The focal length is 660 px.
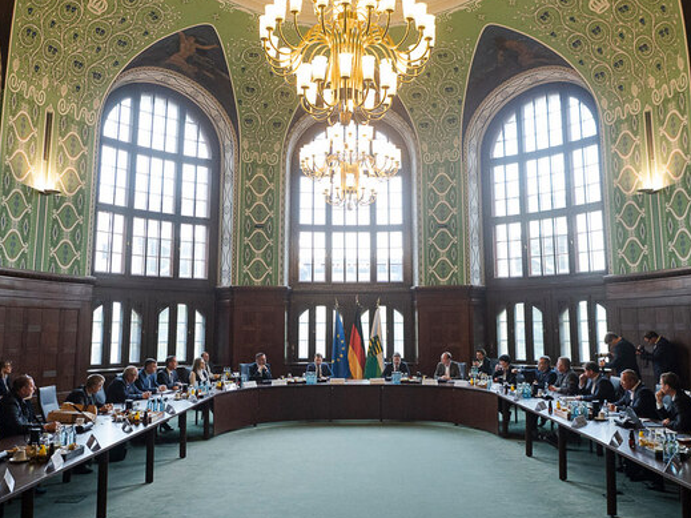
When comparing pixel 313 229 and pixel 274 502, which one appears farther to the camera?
pixel 313 229

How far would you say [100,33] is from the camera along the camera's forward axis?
11403 millimetres

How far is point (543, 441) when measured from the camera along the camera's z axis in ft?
34.8

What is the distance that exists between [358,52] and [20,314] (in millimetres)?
7583

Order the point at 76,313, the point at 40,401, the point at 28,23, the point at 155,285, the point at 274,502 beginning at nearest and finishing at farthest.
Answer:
1. the point at 274,502
2. the point at 40,401
3. the point at 28,23
4. the point at 76,313
5. the point at 155,285

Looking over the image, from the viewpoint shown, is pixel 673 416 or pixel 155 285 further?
pixel 155 285

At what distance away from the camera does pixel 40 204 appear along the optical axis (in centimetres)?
1132

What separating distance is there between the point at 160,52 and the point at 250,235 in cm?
442

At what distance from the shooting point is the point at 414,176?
15.5 m

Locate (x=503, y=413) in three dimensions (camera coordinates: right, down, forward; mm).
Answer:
(2641, 2533, 11208)

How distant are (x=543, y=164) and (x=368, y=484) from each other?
9156 millimetres

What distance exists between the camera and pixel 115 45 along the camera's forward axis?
11.8m

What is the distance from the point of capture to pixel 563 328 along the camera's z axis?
45.5 feet

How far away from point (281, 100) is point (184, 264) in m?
4.31

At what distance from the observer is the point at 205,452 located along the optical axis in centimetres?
993

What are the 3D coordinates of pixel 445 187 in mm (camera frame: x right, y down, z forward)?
(2289, -1682, 15030)

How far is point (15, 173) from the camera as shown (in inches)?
422

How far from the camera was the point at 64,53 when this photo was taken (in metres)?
11.1

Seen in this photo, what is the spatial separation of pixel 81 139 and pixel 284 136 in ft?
15.6

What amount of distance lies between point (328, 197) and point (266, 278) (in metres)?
5.75

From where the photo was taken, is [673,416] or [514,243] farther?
[514,243]

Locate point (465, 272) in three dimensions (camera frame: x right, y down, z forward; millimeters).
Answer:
(2688, 256, 14852)

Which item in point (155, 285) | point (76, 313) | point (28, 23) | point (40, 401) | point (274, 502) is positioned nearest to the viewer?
point (274, 502)
